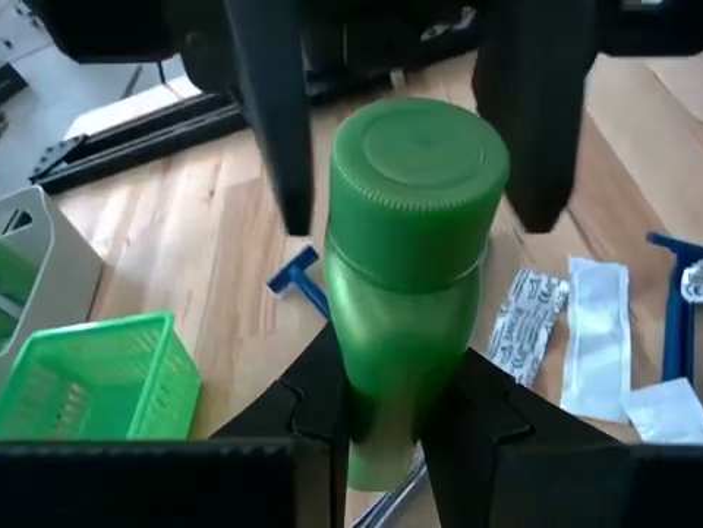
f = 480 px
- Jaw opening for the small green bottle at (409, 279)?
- 2.2 centimetres.
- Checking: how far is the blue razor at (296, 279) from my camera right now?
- 31.3 centimetres.
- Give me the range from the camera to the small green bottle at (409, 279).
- 6.2 centimetres.
